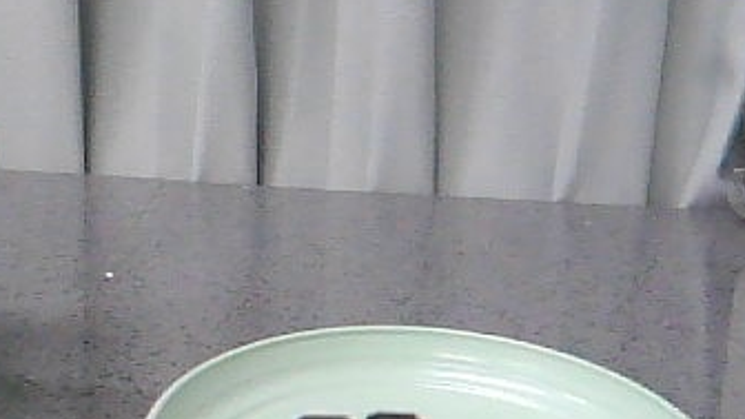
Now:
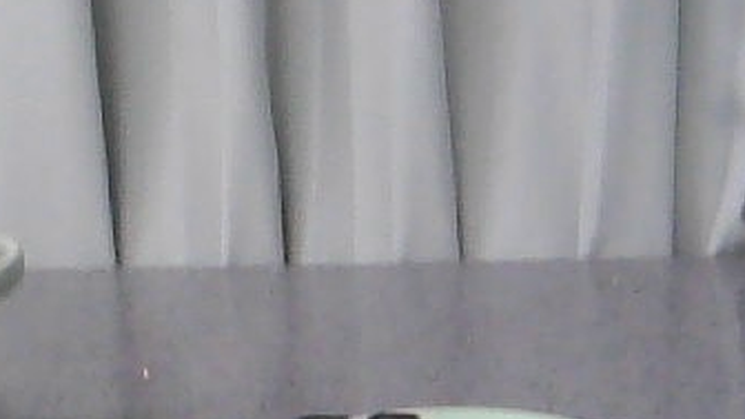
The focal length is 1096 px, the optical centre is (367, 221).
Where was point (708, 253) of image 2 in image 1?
[681, 205]
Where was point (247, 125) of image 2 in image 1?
[229, 39]
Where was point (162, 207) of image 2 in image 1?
[136, 117]
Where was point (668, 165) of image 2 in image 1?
[650, 114]
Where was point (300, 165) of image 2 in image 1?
[280, 85]
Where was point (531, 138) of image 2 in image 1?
[515, 76]
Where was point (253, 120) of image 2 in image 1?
[236, 34]
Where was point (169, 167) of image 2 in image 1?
[146, 76]
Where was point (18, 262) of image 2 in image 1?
out of view
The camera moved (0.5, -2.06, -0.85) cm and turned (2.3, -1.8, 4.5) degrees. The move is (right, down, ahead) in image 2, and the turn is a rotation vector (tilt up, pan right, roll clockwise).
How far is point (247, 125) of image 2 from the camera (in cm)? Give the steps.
Match in image 1: (229, 39)
Lens distortion: small
Without the rotation = (229, 39) rotated by (-2.3, 1.8, -4.5) degrees = (253, 94)
Shift in y = 94 - 125 = -31 px
Pixels from centre = 94 - 221 = -127 px
Depth = (focal length * move down - pixels from centre * move ahead) / shift = (1096 * (-2.06) - (-127) * (-0.85)) / (-31) = (-2257.76 - 107.95) / (-31) = -2365.71 / (-31) = 76.3 cm
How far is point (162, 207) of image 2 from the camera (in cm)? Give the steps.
Match in image 1: (136, 117)
Lens distortion: small
Without the rotation = (136, 117) rotated by (-2.3, 1.8, -4.5) degrees = (167, 179)
Shift in y = 179 - 207 = -28 px
Pixels from centre = 179 - 221 = -42 px
Depth = (focal length * move down - pixels from centre * move ahead) / shift = (1096 * (-2.06) - (-42) * (-0.85)) / (-28) = (-2257.76 - 35.7) / (-28) = -2293.46 / (-28) = 81.9 cm
